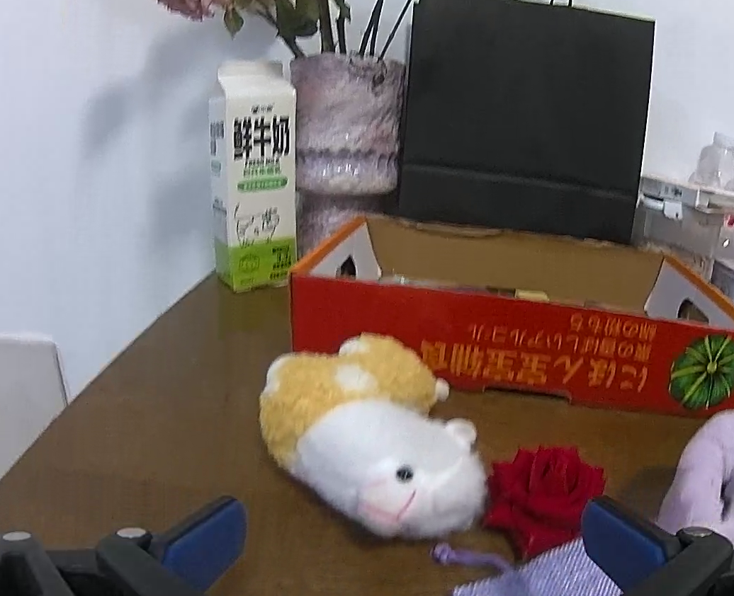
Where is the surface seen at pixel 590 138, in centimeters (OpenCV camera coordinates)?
(22.5, -17.2, 49.8)

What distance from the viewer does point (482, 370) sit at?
332 millimetres

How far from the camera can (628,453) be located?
27.6cm

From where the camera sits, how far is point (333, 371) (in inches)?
9.53

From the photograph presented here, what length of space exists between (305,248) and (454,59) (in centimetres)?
25.5

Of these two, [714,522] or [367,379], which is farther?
[367,379]

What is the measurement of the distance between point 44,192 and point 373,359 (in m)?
0.684

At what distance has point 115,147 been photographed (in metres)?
0.664

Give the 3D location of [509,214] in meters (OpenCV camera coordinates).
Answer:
(0.146, -0.089, 0.533)

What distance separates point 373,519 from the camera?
183mm

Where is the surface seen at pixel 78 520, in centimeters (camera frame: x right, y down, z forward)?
(-14.2, 10.1, 21.2)

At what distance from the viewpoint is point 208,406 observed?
1.042 ft

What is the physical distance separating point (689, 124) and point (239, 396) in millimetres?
634

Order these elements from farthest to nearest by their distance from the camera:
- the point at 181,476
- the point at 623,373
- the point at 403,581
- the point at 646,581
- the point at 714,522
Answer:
1. the point at 623,373
2. the point at 181,476
3. the point at 403,581
4. the point at 714,522
5. the point at 646,581

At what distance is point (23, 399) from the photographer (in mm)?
805

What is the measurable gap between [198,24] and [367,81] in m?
0.285

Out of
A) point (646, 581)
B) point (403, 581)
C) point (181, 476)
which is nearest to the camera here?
point (646, 581)

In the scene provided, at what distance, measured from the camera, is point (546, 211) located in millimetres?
526

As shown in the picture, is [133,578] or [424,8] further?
[424,8]

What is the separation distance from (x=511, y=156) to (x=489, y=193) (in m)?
0.046

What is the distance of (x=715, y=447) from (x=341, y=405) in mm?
162

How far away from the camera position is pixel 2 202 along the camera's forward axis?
70.0cm

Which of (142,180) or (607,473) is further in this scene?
(142,180)
